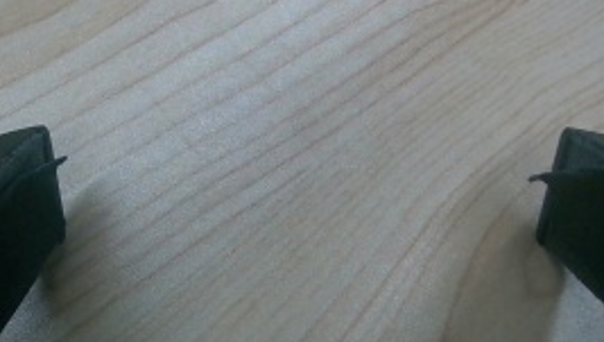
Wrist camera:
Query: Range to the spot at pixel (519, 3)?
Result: About 12.2 cm.
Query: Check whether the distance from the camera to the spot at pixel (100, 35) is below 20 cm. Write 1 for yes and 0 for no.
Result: 1
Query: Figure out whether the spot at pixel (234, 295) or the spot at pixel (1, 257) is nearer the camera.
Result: The spot at pixel (1, 257).
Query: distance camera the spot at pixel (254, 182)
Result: About 10.1 cm.
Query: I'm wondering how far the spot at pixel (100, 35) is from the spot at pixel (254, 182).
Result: About 5.1 cm.
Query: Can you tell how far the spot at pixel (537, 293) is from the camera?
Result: About 9.8 cm.
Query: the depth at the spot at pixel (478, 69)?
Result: About 11.4 cm.
